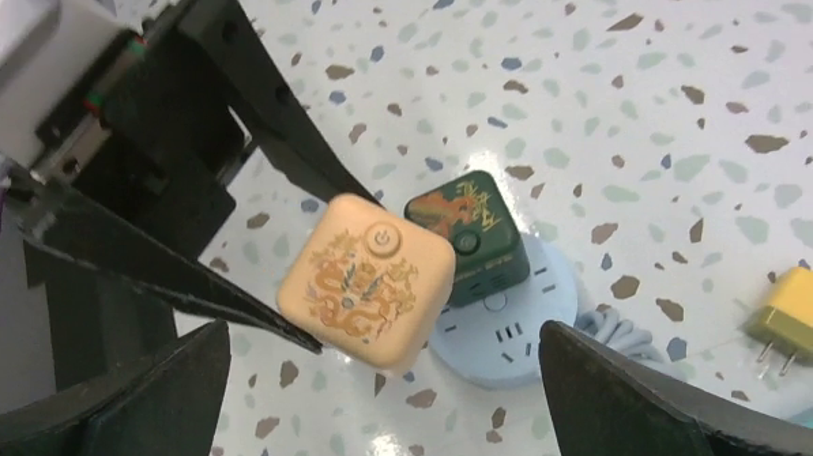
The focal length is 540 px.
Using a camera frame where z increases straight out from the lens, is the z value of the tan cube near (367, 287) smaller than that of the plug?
yes
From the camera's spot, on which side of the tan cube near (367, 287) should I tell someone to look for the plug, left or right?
right
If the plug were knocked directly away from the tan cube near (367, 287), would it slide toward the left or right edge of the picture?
right
